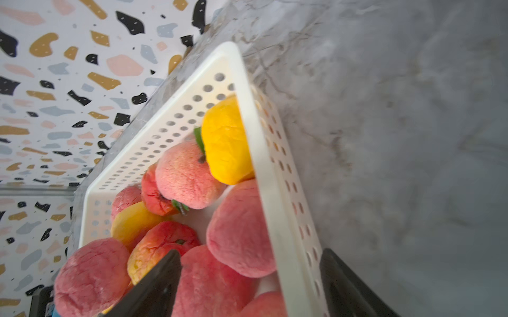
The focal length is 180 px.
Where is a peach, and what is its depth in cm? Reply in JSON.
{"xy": [187, 184], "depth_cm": 16.1}
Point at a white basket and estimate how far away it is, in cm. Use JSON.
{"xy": [221, 73], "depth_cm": 14.6}
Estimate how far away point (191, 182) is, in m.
0.160
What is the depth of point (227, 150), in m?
0.134
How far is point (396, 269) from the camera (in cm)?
11.4
